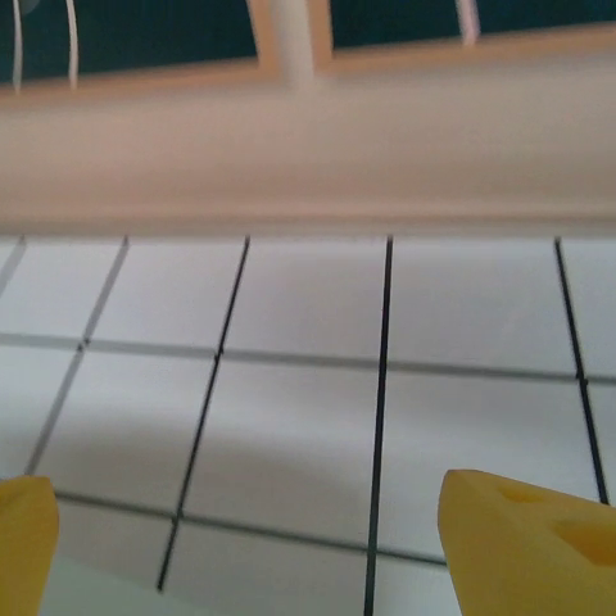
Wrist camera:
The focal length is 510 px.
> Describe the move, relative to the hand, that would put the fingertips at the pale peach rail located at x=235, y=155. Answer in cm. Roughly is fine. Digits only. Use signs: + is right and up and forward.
0, 1, 30
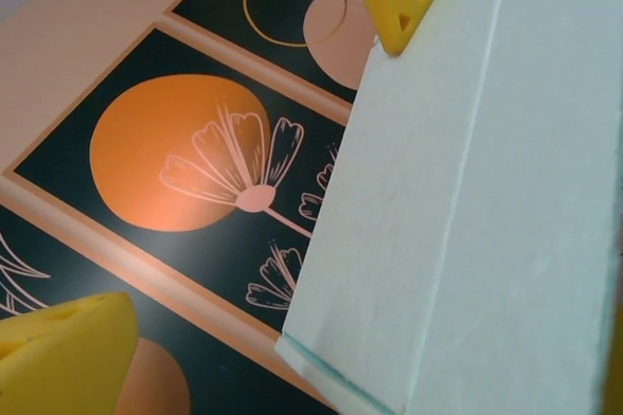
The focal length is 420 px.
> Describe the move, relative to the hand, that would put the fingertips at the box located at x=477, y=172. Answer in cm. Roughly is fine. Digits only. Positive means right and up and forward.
3, 3, 1
